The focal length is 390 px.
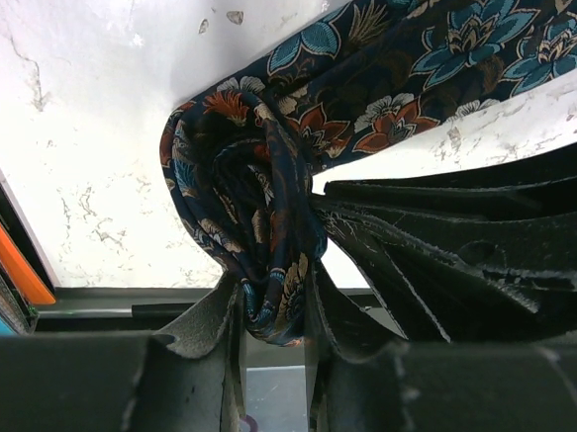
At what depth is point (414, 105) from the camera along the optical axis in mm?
156

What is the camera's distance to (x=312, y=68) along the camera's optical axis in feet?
0.468

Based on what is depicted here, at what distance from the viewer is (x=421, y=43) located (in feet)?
0.448

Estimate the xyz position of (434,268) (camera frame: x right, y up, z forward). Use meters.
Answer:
(0.045, -0.016, 0.120)

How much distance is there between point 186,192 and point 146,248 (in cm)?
10.9

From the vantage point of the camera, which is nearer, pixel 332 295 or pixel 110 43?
pixel 332 295

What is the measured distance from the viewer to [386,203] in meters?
0.141

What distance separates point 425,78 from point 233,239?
9.5 cm

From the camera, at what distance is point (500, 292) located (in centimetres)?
9.5

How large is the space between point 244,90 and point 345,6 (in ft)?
0.147

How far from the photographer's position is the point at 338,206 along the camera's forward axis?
147 millimetres

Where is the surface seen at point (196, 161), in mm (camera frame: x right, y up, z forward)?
(-33, 19, 138)

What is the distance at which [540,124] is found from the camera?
0.186 metres

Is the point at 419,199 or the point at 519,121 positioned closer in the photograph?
the point at 419,199

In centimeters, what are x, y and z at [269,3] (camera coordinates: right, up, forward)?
(-0.6, 7.1, 12.9)

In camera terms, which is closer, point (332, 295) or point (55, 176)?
point (332, 295)

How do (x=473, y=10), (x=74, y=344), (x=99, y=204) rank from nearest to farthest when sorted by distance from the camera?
1. (x=74, y=344)
2. (x=473, y=10)
3. (x=99, y=204)

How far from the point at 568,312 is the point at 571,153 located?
0.161 ft

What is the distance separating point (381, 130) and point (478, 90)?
0.041m

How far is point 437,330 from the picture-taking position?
0.132 meters

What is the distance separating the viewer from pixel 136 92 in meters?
0.148

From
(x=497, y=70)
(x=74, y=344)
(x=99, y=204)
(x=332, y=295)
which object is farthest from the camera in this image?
(x=99, y=204)

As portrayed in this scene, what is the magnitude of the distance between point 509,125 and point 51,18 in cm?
19.3
